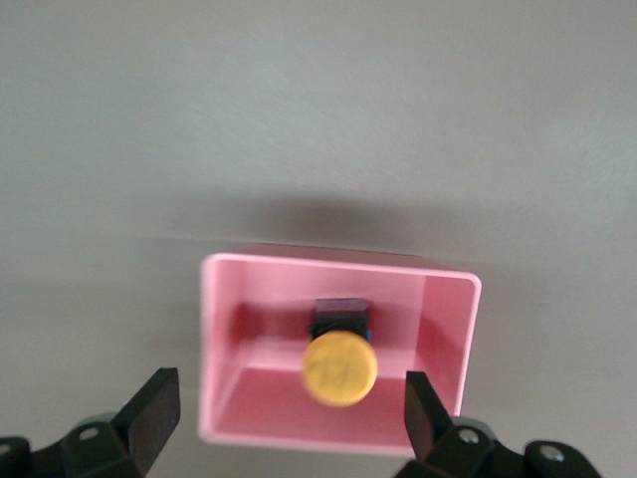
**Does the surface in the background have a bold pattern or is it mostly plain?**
It is mostly plain, with soft shading and a blurry shadow.

**Camera distance of the yellow button at column 340, row 367 in centimetres?**
Maybe 19.8 centimetres.

**Is the spot at column 435, row 358 farther from the camera than the spot at column 536, row 459, or is it the other way around?**
The spot at column 435, row 358 sits farther back.

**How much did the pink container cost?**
The photo can't tell me that.

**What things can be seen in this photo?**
There is a pink box holding a dark object with a round yellow top, two black gripper fingers, and a grey surface.

**Looking at this photo, what's the depth of the pink box at column 214, row 340 in centimetres?**
It's roughly 21.2 centimetres from the lens.

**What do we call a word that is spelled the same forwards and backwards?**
A word that reads the same in both directions is called a palindrome.

